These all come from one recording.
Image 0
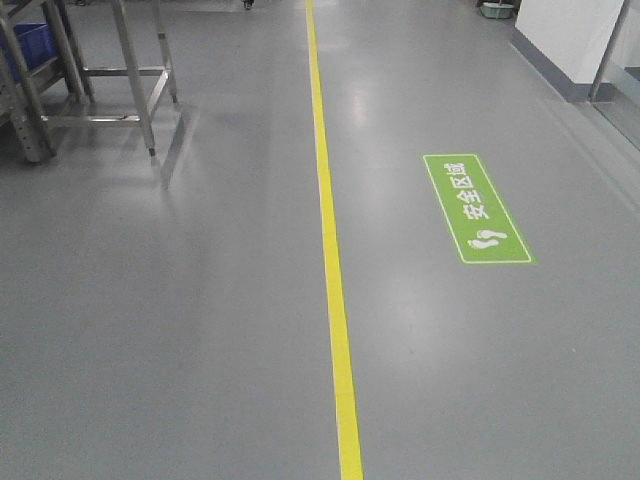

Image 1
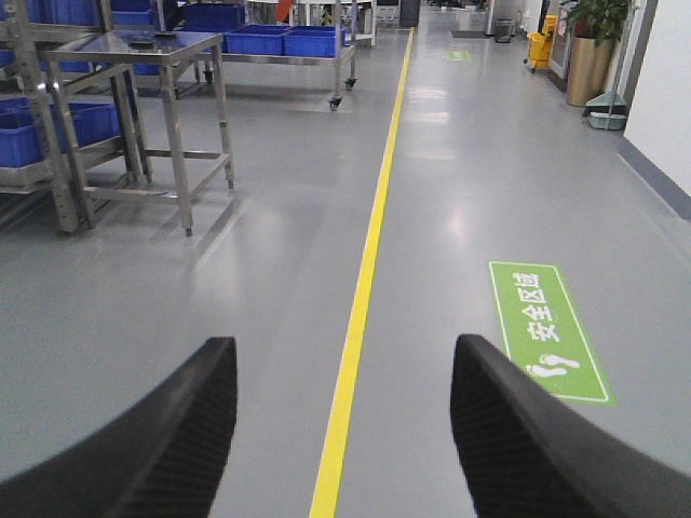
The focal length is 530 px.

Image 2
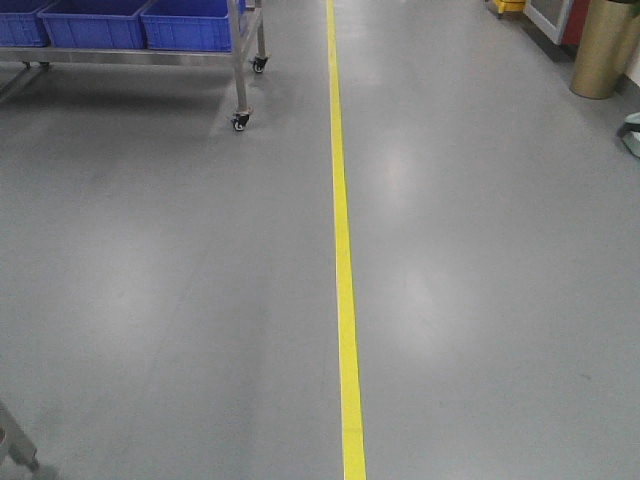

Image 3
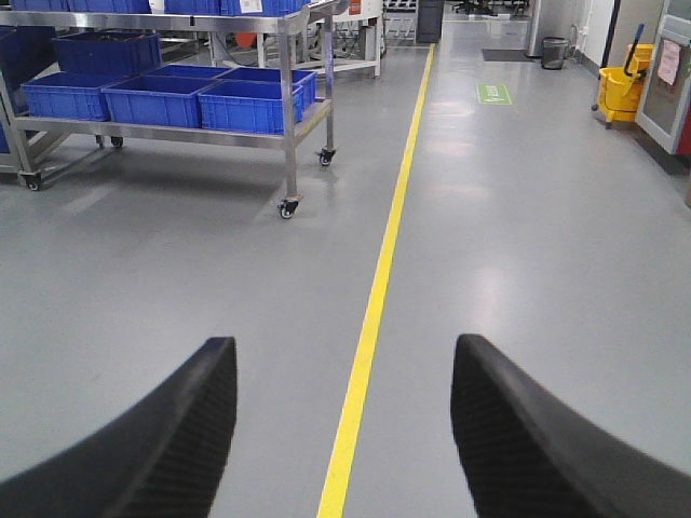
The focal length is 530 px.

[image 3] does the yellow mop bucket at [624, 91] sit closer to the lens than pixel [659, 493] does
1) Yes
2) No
2) No
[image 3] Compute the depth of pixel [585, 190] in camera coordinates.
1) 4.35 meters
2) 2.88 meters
2) 2.88 meters
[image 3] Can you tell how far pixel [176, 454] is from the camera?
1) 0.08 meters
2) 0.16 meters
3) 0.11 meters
1) 0.08 meters
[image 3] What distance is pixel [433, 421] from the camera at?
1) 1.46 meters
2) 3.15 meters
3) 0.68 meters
1) 1.46 meters
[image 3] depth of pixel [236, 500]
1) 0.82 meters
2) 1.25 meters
2) 1.25 meters
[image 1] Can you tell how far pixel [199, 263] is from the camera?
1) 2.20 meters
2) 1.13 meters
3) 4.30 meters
1) 2.20 meters
